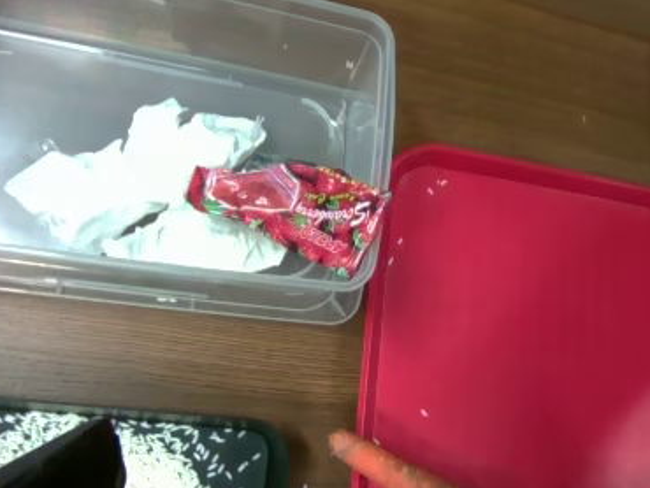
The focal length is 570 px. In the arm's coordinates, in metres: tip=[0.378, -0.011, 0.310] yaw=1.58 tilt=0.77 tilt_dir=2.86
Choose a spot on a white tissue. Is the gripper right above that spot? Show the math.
White tissue: at (197, 239)
Going straight down, the gripper lands at: (277, 415)
Error right in the image ≈ -0.062 m
Error up in the image ≈ 0.114 m
Image right, in the arm's axes = (cos(yaw), sin(yaw)) = (cos(1.58), sin(1.58)) = (-0.009, 1.000)
Image up, in the arm's axes = (-sin(yaw), cos(yaw)) = (-1.000, -0.009)
Move = error right × image right + error up × image up = -0.062 × (-0.009, 1.000) + 0.114 × (-1.000, -0.009) = (-0.113, -0.063) m
Target = tip + move = (0.378, -0.011) + (-0.113, -0.063) = (0.265, -0.074) m
Length of the move = √((-0.113)² + (-0.063)²) = 0.129 m
Lined up (within 0.02 m)? 0.129 ≥ 0.02, so no
